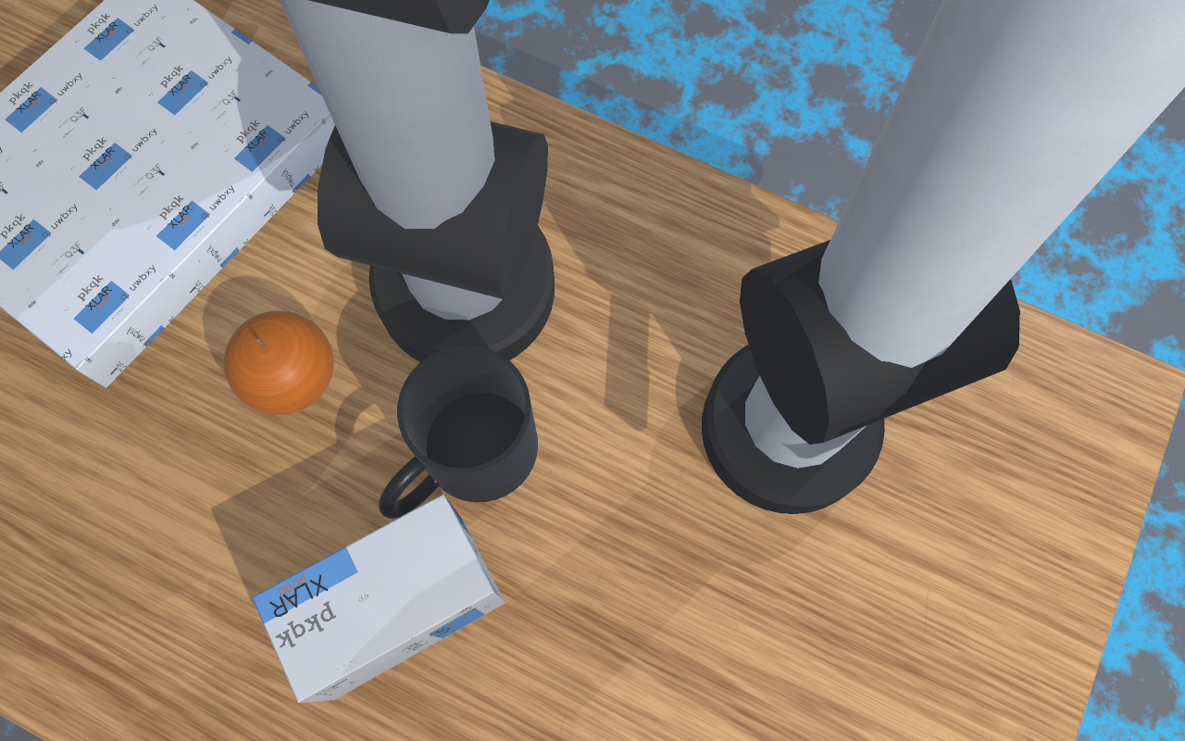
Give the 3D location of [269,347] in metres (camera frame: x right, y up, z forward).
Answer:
(-0.198, 0.014, 0.574)

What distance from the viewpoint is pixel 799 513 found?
0.602 m

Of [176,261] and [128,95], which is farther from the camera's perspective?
[128,95]

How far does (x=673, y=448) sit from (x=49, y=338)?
409 millimetres

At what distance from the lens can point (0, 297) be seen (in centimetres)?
60.7

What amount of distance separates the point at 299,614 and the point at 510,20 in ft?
3.979

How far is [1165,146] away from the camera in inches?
56.61

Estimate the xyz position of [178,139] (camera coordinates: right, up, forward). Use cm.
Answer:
(-28.7, 16.0, 64.5)

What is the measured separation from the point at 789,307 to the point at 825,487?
0.700 feet

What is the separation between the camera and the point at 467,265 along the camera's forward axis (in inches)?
19.49

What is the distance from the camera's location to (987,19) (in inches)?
9.11

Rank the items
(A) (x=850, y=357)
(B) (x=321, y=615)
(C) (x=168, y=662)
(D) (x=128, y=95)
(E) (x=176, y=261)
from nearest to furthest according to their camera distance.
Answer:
(A) (x=850, y=357)
(B) (x=321, y=615)
(C) (x=168, y=662)
(E) (x=176, y=261)
(D) (x=128, y=95)

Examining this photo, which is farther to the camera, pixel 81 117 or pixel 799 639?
pixel 81 117

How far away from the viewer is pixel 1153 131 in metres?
1.446

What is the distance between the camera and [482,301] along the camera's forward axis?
1.945ft

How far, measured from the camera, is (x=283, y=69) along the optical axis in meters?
0.664

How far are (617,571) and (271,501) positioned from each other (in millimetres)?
229

